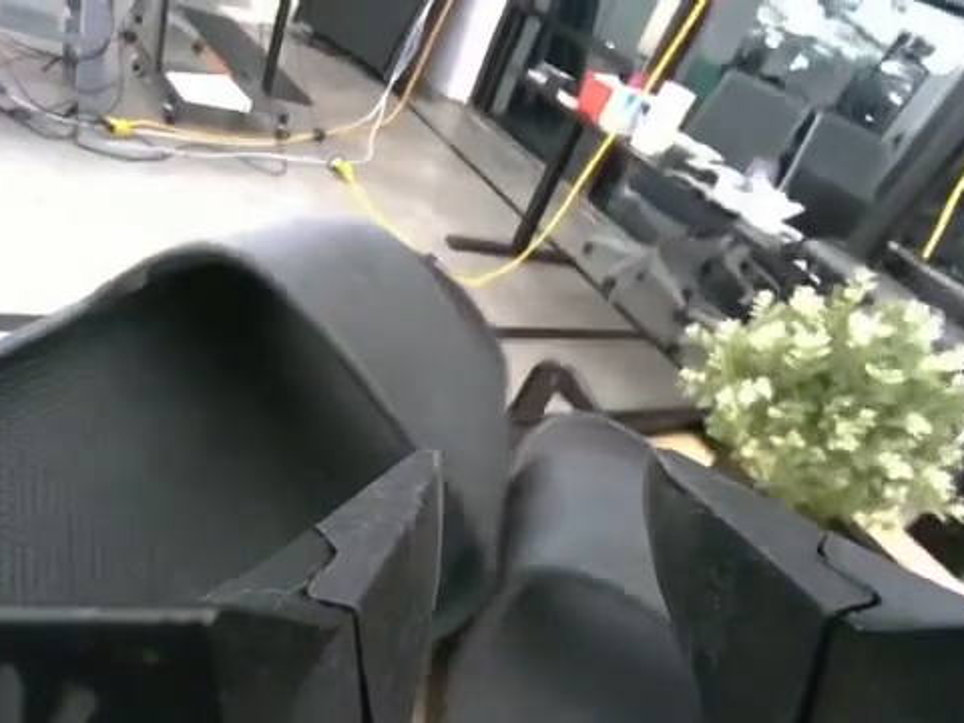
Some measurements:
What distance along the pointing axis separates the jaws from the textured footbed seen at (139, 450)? About 4 cm
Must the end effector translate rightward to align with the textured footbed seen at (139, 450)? No
